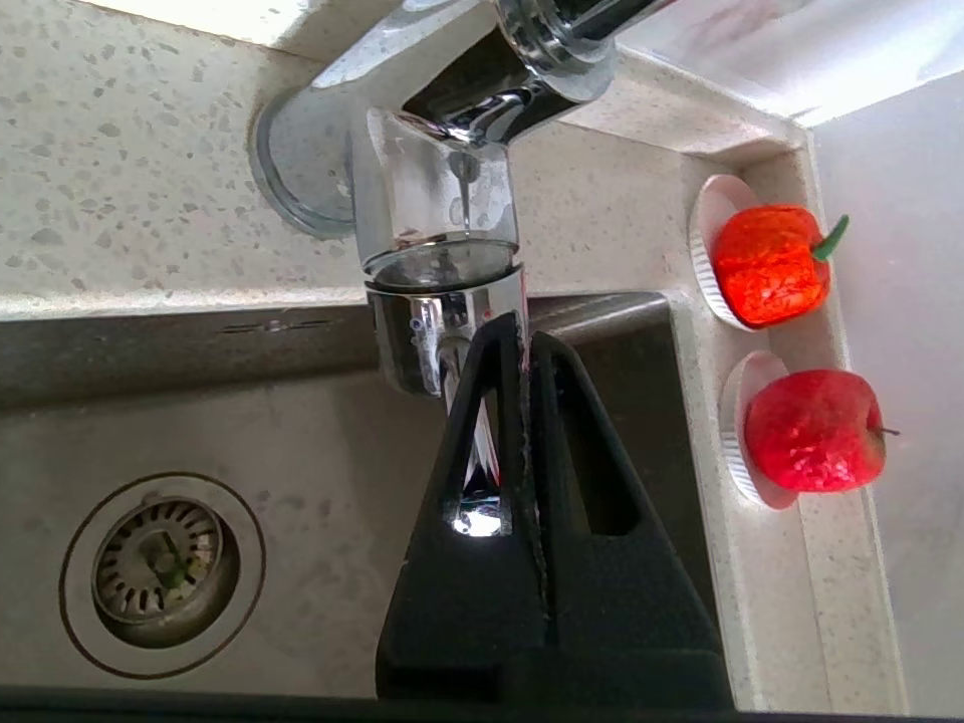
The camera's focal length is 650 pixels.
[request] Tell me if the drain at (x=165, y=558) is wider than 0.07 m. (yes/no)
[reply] Yes.
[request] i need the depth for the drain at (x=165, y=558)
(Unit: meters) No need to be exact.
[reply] 0.39 m.
